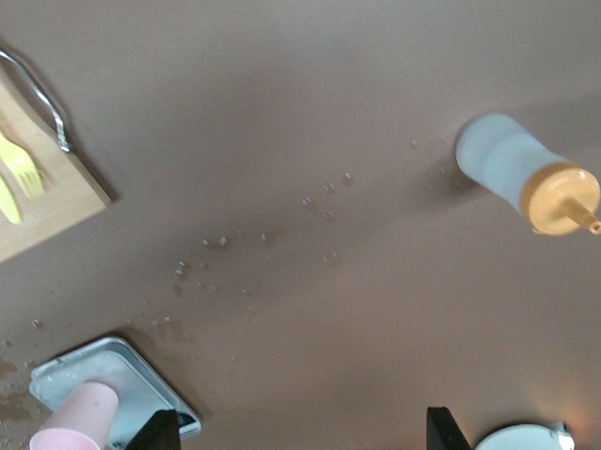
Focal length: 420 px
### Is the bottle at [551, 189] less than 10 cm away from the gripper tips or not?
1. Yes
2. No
2. No

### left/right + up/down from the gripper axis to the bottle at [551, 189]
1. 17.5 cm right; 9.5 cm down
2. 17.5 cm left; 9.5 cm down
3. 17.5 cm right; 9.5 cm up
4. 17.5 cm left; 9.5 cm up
3. 17.5 cm right; 9.5 cm up

